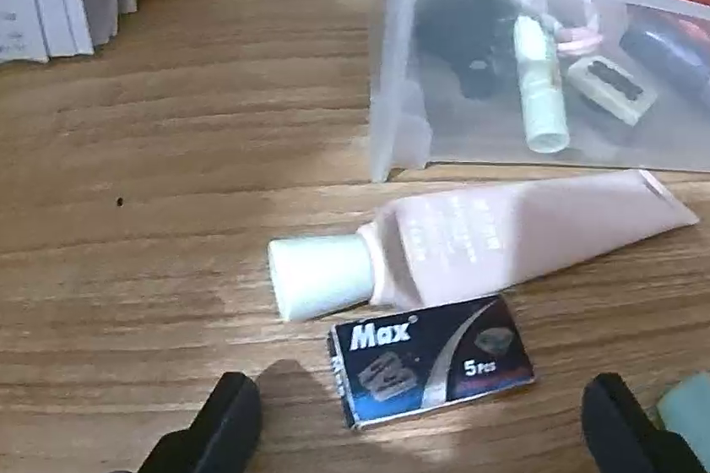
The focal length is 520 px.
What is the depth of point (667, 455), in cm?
7.6
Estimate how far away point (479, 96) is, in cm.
14.8
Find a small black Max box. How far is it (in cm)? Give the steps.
Pixel: (396, 365)
Opposite edges: (336, 378), (519, 336)
Size in the image = sqrt((519 - 336)^2 + (378 - 336)^2) = 188 px
True size: about 4.9 cm
Distance = focal length * true size / size in the image = 520 * 4.9 / 188 = 13.6 cm
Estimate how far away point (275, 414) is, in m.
0.12
